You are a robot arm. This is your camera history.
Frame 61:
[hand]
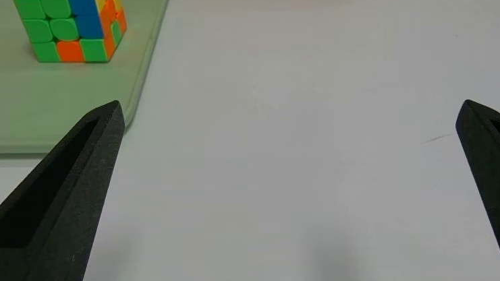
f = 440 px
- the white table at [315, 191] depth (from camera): 0.24 m
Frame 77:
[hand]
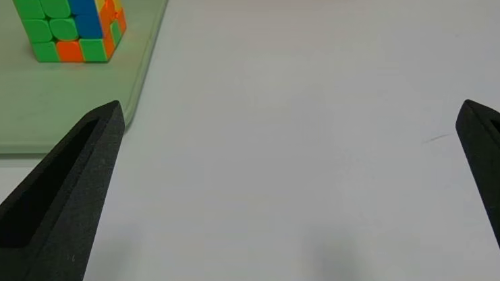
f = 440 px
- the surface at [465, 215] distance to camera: 0.23 m
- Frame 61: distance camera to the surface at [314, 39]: 0.35 m
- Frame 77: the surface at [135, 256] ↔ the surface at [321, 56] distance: 0.20 m
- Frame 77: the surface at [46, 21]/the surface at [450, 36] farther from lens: The surface at [450, 36]
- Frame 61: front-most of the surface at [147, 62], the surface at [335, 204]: The surface at [335, 204]
